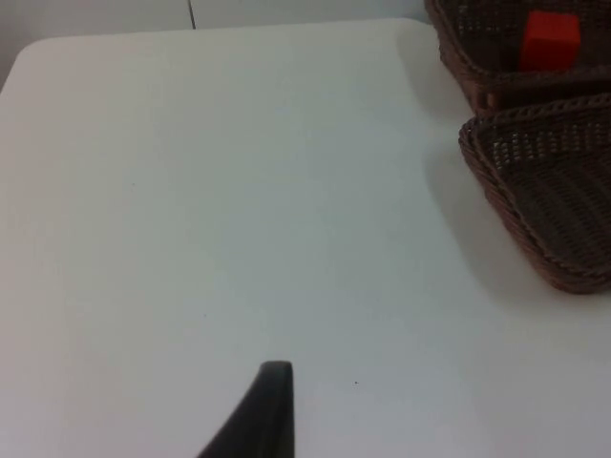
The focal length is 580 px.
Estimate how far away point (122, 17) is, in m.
0.726
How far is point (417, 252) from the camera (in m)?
0.505
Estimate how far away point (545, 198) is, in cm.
52.2
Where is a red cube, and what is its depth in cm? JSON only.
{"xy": [551, 40], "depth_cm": 59.0}
